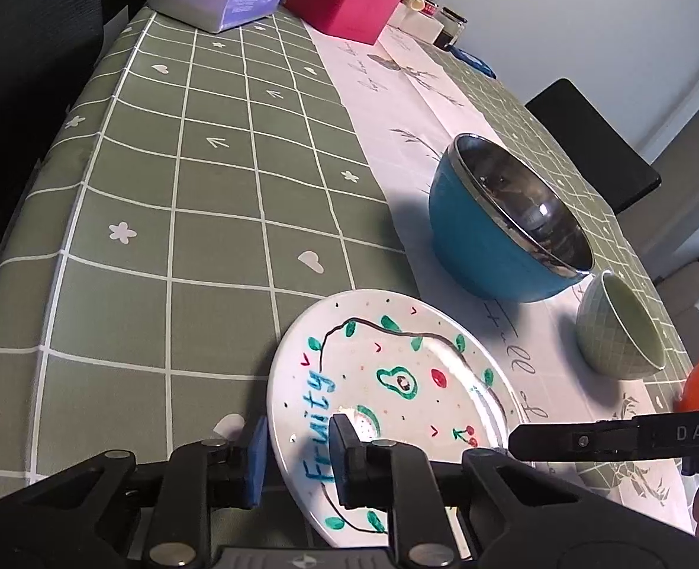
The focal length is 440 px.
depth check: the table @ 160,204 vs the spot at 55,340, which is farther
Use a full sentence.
Depth comparison of the table @ 160,204 and the spot at 55,340: the farther is the table @ 160,204.

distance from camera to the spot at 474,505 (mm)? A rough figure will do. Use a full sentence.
The photo places the spot at 474,505 at a depth of 80 millimetres.

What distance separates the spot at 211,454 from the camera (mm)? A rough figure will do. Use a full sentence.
From the lens, the spot at 211,454 is about 93 millimetres away.

